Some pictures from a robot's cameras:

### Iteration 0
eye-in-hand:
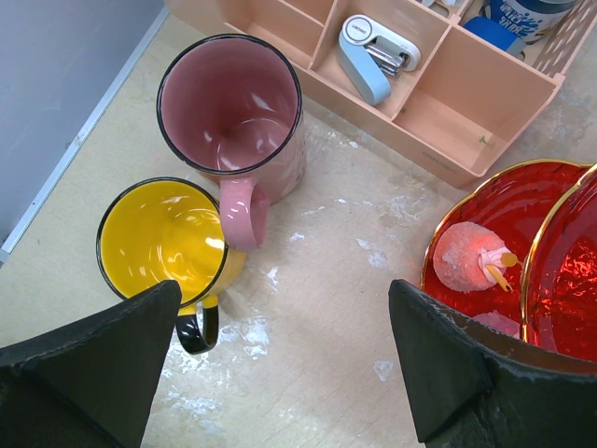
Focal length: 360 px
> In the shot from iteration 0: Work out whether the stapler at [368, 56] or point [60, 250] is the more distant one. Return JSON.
{"estimate": "point [60, 250]"}

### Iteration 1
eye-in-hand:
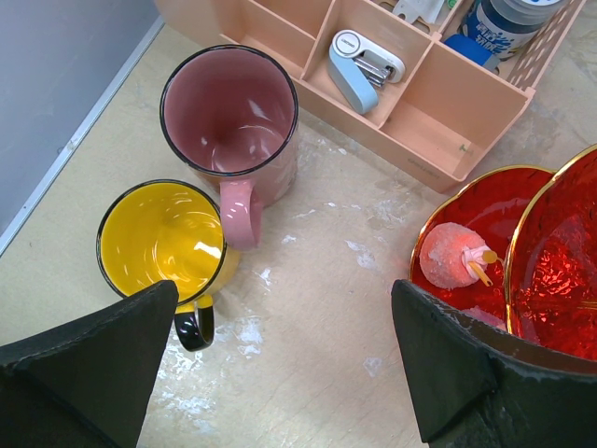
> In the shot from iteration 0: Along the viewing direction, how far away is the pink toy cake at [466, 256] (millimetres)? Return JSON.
{"estimate_mm": 273}
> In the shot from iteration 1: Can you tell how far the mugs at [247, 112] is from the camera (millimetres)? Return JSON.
{"estimate_mm": 303}
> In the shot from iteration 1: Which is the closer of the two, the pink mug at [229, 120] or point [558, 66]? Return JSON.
{"estimate": "pink mug at [229, 120]"}
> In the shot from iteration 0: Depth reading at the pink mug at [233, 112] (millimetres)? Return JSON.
{"estimate_mm": 295}
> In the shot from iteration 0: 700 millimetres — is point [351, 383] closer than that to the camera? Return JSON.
{"estimate": true}
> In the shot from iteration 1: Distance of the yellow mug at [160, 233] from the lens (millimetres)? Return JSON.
{"estimate_mm": 317}
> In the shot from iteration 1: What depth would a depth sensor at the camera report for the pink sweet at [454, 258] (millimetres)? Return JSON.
{"estimate_mm": 290}
